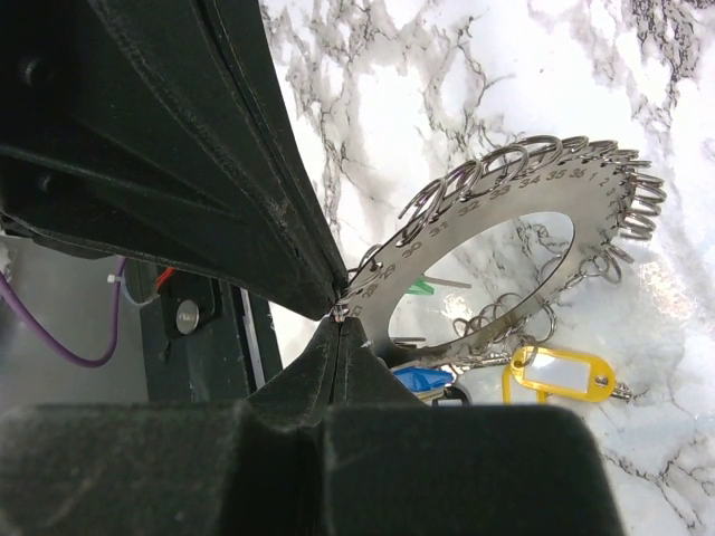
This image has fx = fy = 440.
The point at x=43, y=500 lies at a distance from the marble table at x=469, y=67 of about 309mm.
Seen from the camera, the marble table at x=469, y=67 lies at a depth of 284mm.
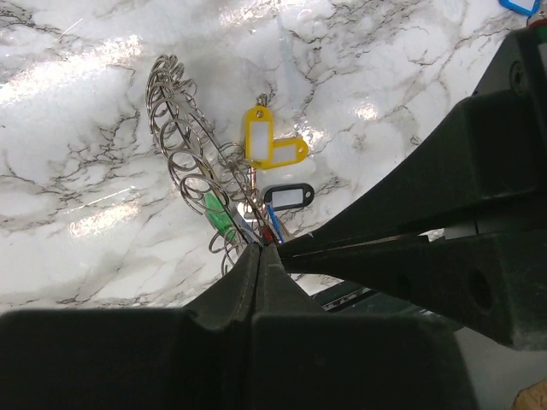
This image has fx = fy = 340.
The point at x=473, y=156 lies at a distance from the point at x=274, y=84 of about 222mm.
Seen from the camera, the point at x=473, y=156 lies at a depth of 64mm.
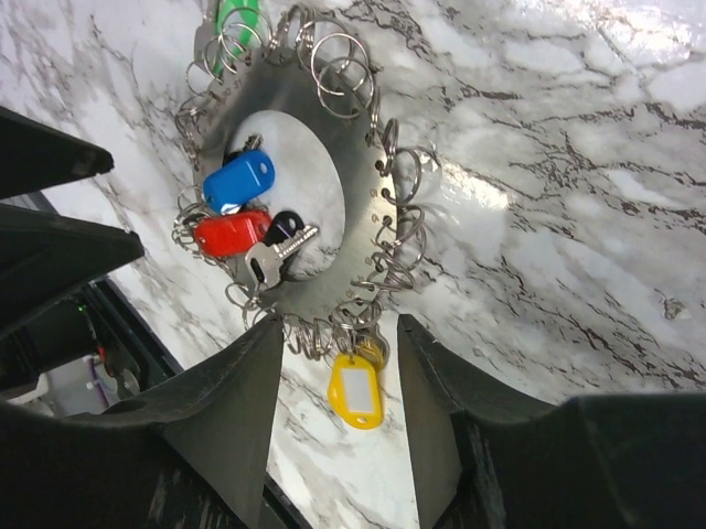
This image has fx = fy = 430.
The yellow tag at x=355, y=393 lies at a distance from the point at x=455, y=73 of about 154mm.
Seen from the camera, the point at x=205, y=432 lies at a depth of 74mm.
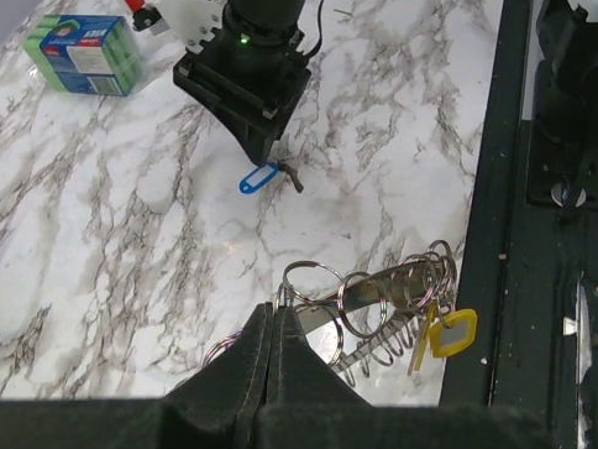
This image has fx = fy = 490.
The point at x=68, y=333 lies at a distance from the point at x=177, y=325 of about 108mm.
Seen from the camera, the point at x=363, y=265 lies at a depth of 449mm.
